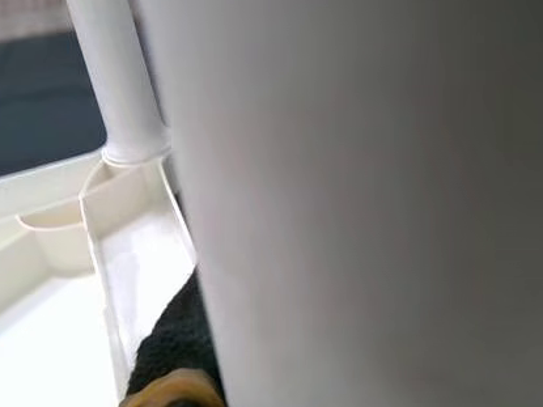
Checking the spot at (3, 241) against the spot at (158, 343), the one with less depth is the spot at (158, 343).
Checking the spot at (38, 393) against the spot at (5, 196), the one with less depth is the spot at (38, 393).
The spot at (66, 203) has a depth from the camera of 32 cm.
